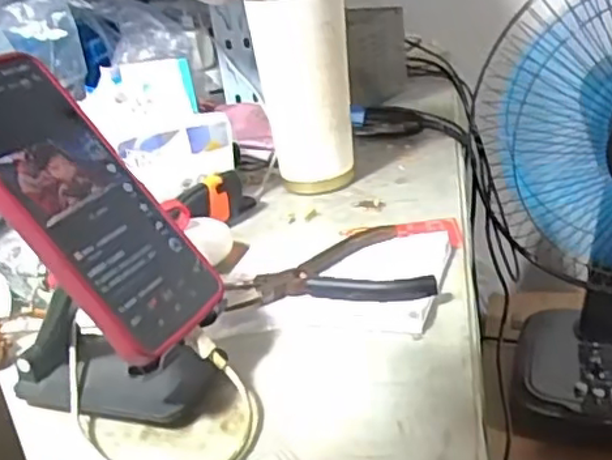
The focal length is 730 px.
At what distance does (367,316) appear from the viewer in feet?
1.43

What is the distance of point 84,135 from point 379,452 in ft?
0.73

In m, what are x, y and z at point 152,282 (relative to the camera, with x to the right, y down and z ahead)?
(-0.078, 0.027, 0.372)

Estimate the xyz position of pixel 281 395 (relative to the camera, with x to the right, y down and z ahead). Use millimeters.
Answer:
(-13, 87, 386)

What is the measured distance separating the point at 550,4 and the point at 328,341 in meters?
0.42

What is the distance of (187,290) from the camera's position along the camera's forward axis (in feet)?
1.27

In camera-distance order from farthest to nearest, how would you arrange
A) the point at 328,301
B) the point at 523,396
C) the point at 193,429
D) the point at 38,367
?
the point at 523,396, the point at 328,301, the point at 38,367, the point at 193,429

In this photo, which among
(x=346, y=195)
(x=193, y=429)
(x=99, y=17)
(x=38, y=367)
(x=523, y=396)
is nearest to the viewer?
(x=193, y=429)

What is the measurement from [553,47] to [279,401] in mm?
480

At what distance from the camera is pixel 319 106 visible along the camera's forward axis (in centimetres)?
61.8

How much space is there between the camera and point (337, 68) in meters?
0.61

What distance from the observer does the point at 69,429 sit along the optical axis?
1.272 feet

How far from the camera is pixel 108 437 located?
375 millimetres

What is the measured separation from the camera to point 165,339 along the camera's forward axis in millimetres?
356

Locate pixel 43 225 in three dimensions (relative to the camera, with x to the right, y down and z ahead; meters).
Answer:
(-0.124, -0.002, 0.346)

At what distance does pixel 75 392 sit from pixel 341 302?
6.40 inches

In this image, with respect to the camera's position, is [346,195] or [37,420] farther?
[346,195]

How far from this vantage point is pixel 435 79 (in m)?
0.99

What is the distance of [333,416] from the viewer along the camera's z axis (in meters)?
0.36

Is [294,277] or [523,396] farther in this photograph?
[523,396]

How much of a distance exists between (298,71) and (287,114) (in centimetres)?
4.4

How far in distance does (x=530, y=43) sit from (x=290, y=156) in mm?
259

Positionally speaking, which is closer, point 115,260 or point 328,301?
point 115,260
